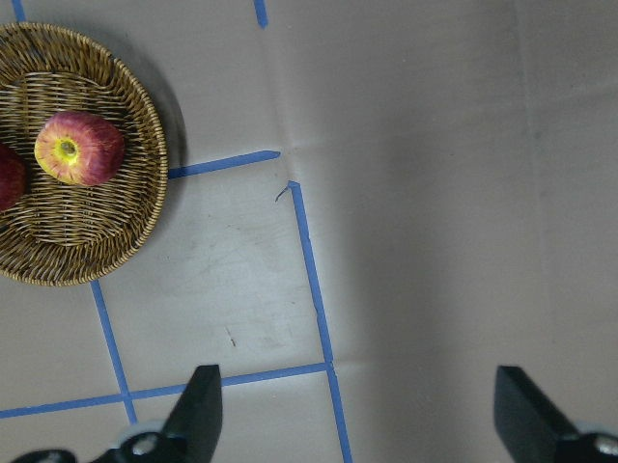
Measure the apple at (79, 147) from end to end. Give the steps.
Real size ≈ 6.9 cm
Endpoints: (66, 182), (93, 114)
Size in the image = √((93 - 66)² + (182 - 114)²) = 73 px
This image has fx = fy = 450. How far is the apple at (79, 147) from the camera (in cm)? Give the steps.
Distance from the camera = focal length × real size / size in the image = 450 × 6.9 / 73 = 42.5 cm
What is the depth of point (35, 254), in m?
0.471
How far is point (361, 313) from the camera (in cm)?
47.9
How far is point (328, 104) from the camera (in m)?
0.443
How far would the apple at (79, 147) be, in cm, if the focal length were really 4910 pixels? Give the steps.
Distance from the camera = focal length × real size / size in the image = 4910 × 6.9 / 73 = 464.1 cm
